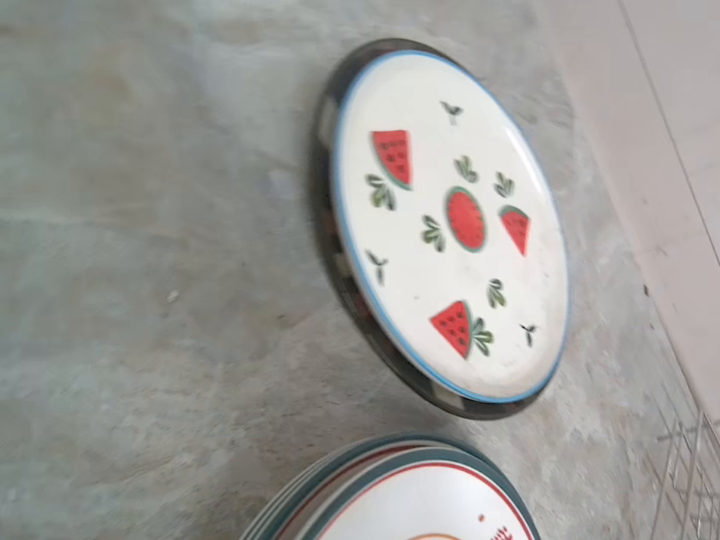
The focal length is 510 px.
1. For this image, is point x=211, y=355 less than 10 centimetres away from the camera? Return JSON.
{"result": false}
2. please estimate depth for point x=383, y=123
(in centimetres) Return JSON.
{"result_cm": 29.8}
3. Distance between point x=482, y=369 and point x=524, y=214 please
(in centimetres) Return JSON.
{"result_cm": 13.1}
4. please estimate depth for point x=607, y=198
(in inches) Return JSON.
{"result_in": 20.5}
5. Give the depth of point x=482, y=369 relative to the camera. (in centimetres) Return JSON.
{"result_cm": 29.1}
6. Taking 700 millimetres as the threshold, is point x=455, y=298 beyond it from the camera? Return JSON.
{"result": false}
